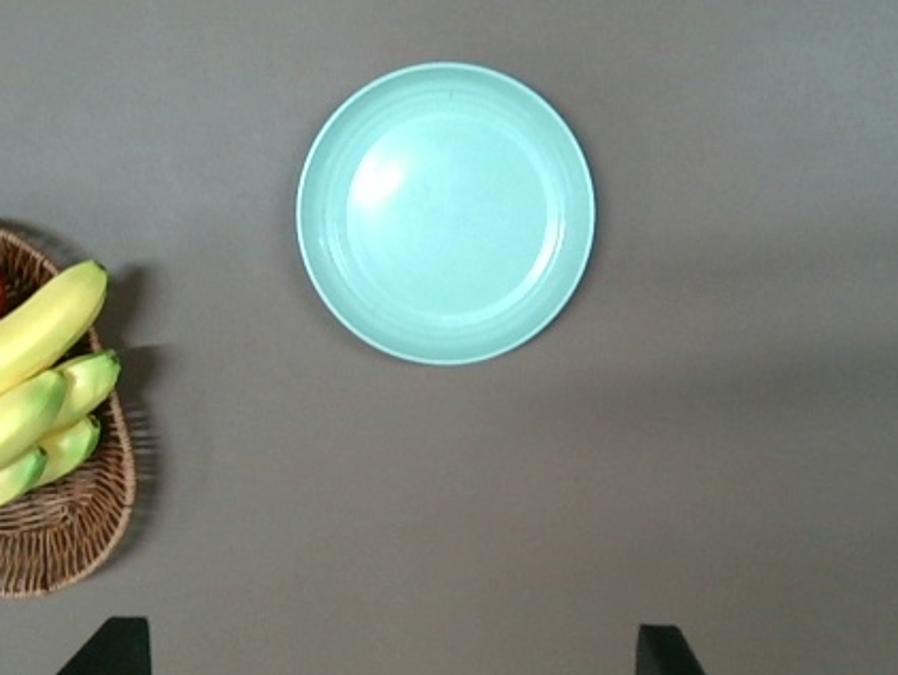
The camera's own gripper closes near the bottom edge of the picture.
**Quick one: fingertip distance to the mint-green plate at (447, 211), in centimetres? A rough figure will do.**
The mint-green plate at (447, 211) is 44 cm away.

